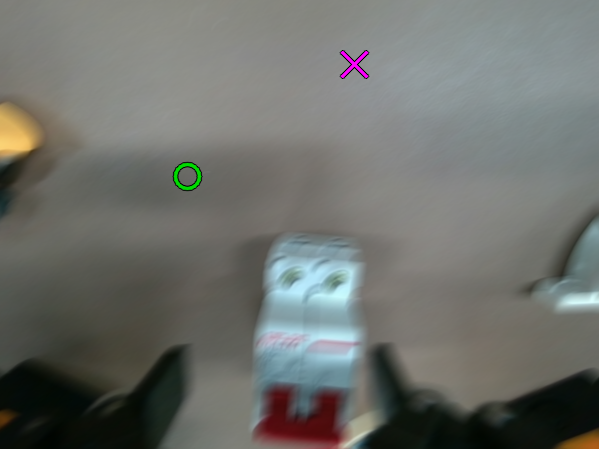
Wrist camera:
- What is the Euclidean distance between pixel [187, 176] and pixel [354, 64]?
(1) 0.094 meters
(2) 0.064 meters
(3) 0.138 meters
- (1) 0.094 meters
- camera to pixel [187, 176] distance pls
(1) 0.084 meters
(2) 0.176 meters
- (2) 0.176 meters
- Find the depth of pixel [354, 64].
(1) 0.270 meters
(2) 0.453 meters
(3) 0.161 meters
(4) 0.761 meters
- (3) 0.161 meters
